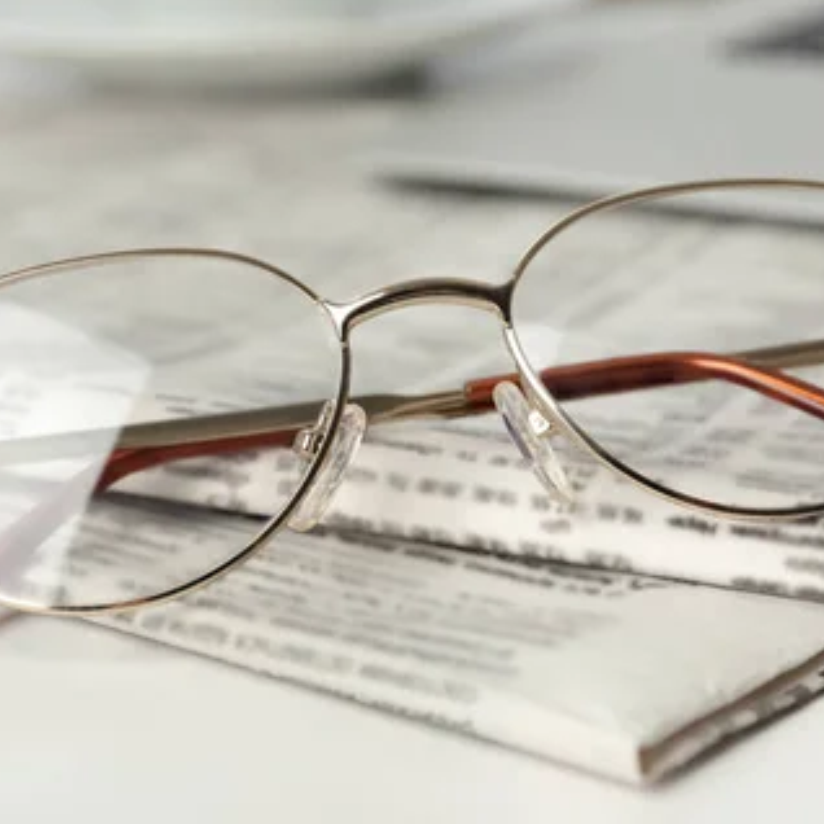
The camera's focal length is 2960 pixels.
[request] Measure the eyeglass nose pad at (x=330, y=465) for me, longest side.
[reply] Roughly 1.4 centimeters
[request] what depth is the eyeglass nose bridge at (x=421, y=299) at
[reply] Roughly 33.9 centimeters
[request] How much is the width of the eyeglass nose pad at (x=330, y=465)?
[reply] Roughly 0.6 centimeters
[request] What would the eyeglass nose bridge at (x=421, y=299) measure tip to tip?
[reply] Roughly 2.1 centimeters
